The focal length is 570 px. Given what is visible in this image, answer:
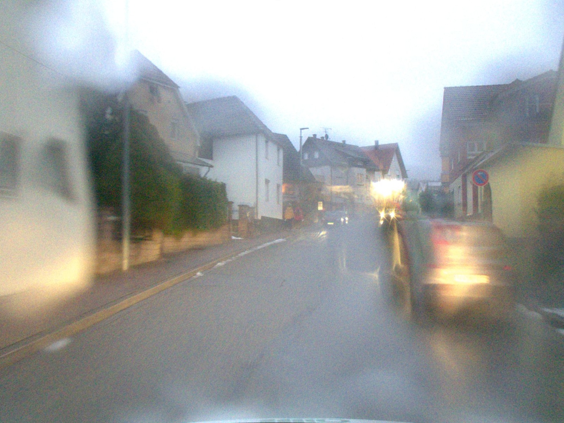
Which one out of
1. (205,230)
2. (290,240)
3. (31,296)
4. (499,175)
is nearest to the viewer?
(31,296)

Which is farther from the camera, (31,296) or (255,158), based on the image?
(255,158)

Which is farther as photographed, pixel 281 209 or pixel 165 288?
pixel 281 209

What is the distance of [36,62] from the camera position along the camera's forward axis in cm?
975

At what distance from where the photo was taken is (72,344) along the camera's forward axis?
260 inches

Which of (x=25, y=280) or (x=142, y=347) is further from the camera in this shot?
(x=25, y=280)

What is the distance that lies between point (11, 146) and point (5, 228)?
1.36 meters

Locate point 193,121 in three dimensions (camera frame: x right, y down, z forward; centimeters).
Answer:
(-529, -514, 3383)

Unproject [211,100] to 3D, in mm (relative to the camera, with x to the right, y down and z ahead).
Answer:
(-4984, -7429, 39963)

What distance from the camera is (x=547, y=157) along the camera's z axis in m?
20.4

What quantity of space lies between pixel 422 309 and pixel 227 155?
2756 cm

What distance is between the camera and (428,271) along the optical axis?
930 cm

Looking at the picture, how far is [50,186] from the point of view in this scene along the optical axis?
10448 mm

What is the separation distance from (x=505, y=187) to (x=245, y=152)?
16.5m

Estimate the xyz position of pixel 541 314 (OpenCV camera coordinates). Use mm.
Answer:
(4076, 1536, 8984)

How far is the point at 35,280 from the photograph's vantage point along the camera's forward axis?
9.62 metres

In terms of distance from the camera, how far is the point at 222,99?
130 ft

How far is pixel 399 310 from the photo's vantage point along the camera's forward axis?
937 cm

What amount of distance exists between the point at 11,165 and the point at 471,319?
306 inches

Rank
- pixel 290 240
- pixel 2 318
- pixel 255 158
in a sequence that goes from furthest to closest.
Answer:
1. pixel 255 158
2. pixel 290 240
3. pixel 2 318

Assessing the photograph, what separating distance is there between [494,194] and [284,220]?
17.6m

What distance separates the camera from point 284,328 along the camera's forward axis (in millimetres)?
7756

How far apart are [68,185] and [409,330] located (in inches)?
269
